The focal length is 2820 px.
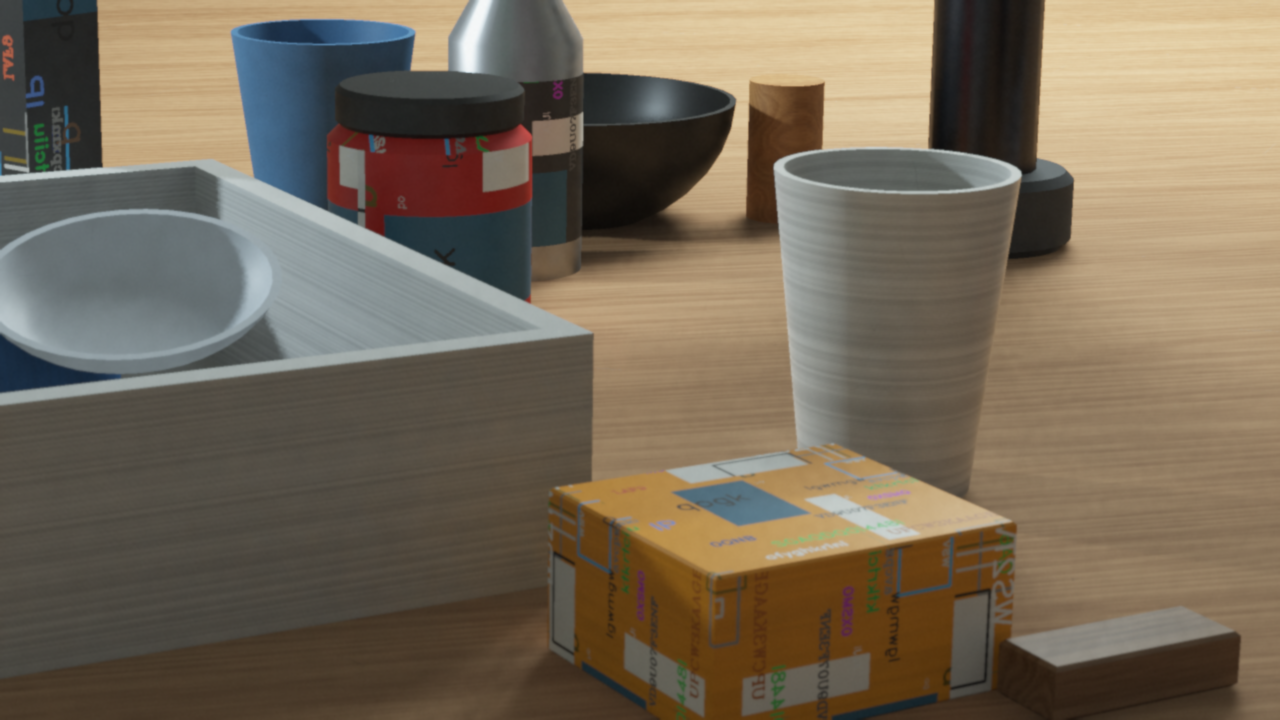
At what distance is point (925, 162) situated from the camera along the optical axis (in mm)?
938

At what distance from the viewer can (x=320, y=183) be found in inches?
50.00

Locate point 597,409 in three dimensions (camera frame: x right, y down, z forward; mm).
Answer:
(-15, 18, 1014)

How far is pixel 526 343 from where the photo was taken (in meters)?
0.805

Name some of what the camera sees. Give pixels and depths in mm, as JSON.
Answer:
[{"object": "cylinder", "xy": [779, 133], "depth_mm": 1323}, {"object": "block", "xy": [1118, 663], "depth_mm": 734}]

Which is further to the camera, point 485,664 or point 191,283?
point 191,283

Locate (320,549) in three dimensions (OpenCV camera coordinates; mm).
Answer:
(-89, 53, 787)

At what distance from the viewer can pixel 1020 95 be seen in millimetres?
1264

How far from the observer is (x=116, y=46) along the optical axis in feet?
6.055

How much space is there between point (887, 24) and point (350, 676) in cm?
132.2

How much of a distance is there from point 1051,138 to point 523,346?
2.685ft

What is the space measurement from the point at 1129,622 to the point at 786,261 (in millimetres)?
196

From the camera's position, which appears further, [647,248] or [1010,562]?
[647,248]

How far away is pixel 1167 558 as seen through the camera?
0.861m

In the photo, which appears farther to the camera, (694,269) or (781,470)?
(694,269)

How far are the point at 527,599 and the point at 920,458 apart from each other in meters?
0.153

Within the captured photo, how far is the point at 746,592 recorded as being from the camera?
2.297 ft

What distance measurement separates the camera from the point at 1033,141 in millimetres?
1279
